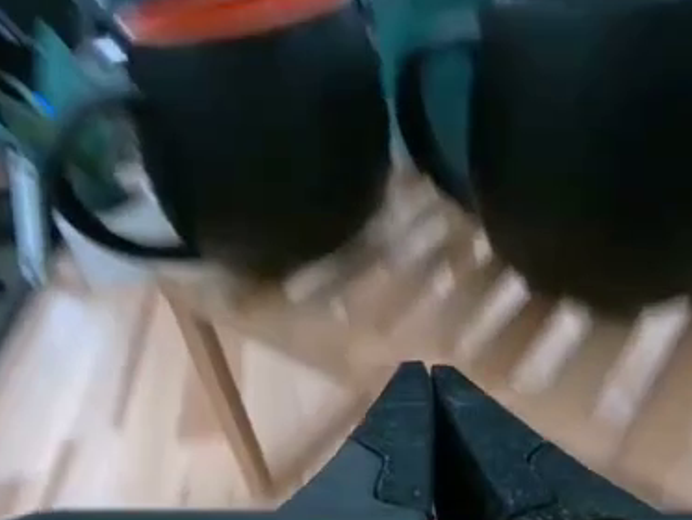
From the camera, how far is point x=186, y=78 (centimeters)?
21.2 cm
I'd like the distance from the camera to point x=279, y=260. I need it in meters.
0.257 m
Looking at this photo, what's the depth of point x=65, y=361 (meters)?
0.576 m
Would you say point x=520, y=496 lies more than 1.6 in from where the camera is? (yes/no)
Yes
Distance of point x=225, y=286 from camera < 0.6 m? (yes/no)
Yes
